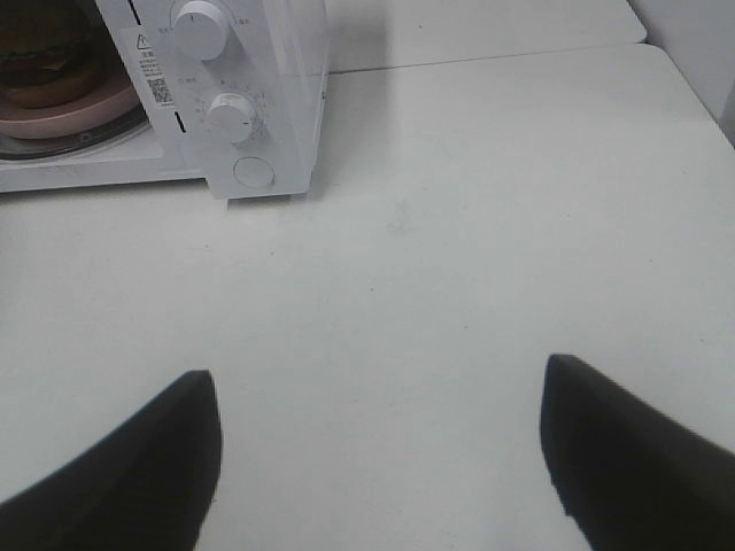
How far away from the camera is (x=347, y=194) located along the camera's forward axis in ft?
1.805

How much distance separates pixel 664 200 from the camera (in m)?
0.512

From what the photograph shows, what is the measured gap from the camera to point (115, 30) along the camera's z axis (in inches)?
16.89

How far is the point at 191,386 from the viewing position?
113 mm

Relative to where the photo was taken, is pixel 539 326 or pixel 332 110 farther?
pixel 332 110

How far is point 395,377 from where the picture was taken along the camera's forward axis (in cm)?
41.1

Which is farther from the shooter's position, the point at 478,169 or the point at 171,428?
the point at 478,169

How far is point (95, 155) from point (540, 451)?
509 mm

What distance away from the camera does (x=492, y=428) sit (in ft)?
1.240

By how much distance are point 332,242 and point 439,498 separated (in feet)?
0.771

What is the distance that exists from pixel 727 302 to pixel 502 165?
22.4 centimetres

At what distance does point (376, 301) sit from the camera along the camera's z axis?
0.459m

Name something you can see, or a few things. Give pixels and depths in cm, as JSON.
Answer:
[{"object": "burger", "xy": [45, 63], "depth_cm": 51.1}]

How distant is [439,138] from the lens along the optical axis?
0.599m

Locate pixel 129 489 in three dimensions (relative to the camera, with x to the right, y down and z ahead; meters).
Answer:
(-0.034, 0.034, 0.084)

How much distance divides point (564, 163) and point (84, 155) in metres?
0.447

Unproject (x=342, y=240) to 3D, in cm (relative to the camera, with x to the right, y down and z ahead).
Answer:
(-2.2, -1.3, 50.8)

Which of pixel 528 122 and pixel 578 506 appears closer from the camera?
pixel 578 506
